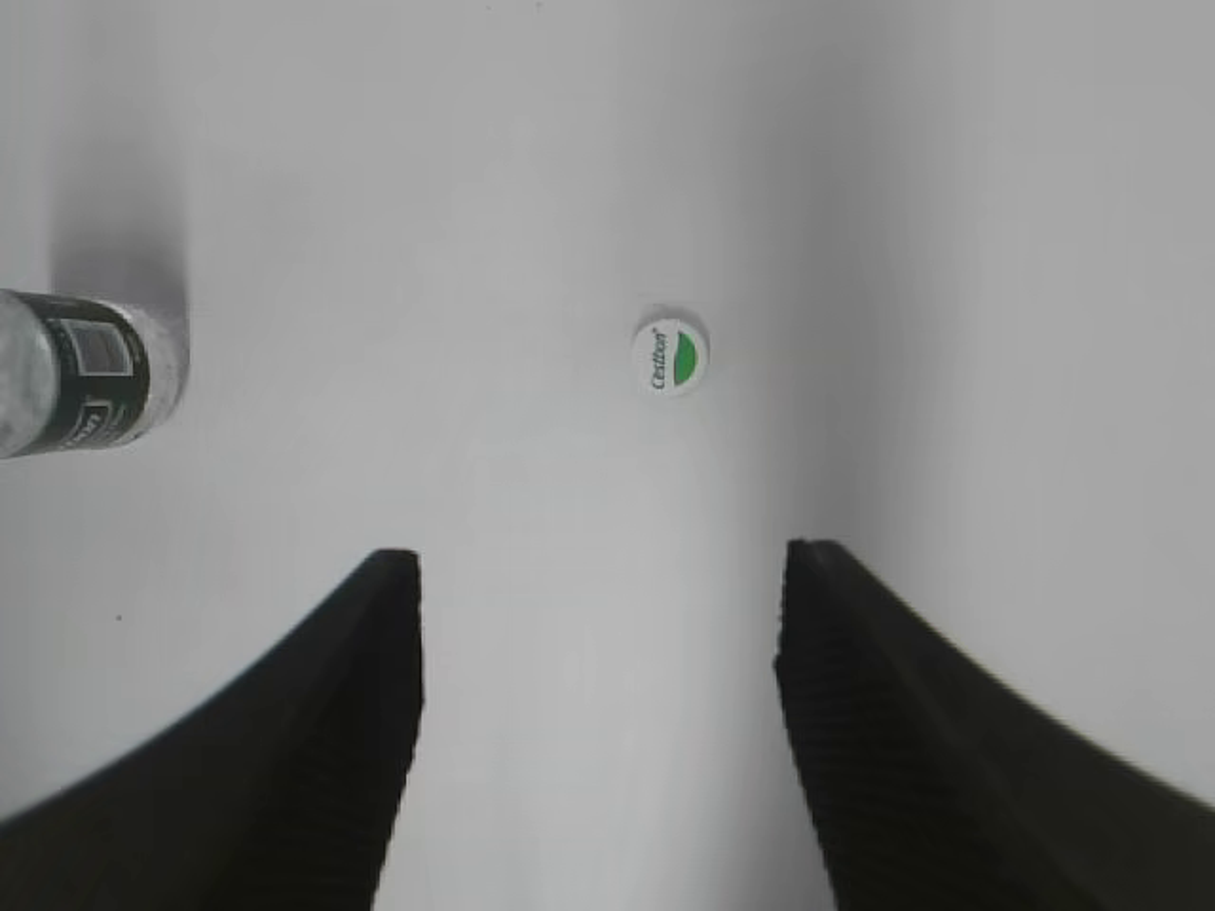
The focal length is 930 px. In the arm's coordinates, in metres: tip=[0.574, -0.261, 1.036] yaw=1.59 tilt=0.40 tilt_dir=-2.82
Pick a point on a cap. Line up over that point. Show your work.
Cap: at (672, 352)
Spot straight below the gripper: (667, 456)
Error right in the picture ≈ 0.002 m
Error up in the picture ≈ 0.041 m
Picture right, in the arm's axes = (cos(yaw), sin(yaw)) = (cos(1.59), sin(1.59)) = (-0.019, 1.000)
Picture up, in the arm's axes = (-sin(yaw), cos(yaw)) = (-1.000, -0.019)
Move = error right × picture right + error up × picture up = 0.002 × (-0.019, 1.000) + 0.041 × (-1.000, -0.019) = (-0.041, 0.001) m
Goal = tip + move = (0.574, -0.261) + (-0.041, 0.001) = (0.533, -0.260) m
Distance to move = √((-0.041)² + 0.001²) = 0.041 m
Lined up to begin with (within 0.02 m)? 0.041 ≥ 0.02, so no
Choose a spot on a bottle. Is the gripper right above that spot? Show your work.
Bottle: at (86, 374)
Spot straight below the gripper: (667, 456)
Error right in the picture ≈ -0.201 m
Error up in the picture ≈ 0.032 m
Picture right, in the arm's axes = (cos(yaw), sin(yaw)) = (cos(1.59), sin(1.59)) = (-0.019, 1.000)
Picture up, in the arm's axes = (-sin(yaw), cos(yaw)) = (-1.000, -0.019)
Move = error right × picture right + error up × picture up = -0.201 × (-0.019, 1.000) + 0.032 × (-1.000, -0.019) = (-0.028, -0.202) m
Goal = tip + move = (0.574, -0.261) + (-0.028, -0.202) = (0.546, -0.463) m
Distance to move = √((-0.028)² + (-0.202)²) = 0.204 m
Lined up (within 0.02 m)? 0.204 ≥ 0.02, so no
